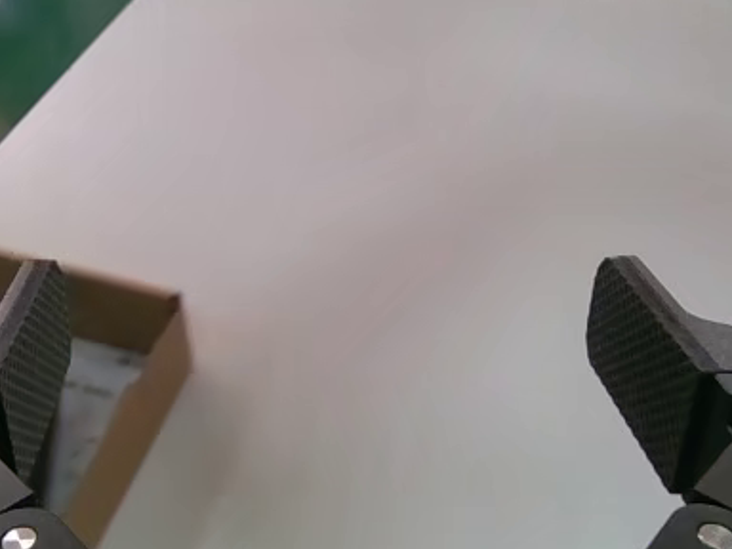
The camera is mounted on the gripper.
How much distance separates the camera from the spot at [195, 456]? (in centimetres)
I'd estimate 40 centimetres.
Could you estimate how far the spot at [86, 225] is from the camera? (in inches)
It's 20 inches away.
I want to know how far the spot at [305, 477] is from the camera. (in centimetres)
Maybe 40 centimetres.
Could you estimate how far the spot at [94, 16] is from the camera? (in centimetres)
The camera is 216 centimetres from the spot at [94, 16].
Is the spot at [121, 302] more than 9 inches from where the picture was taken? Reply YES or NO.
YES.
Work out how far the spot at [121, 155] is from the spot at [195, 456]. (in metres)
Around 0.25 metres, point to point.
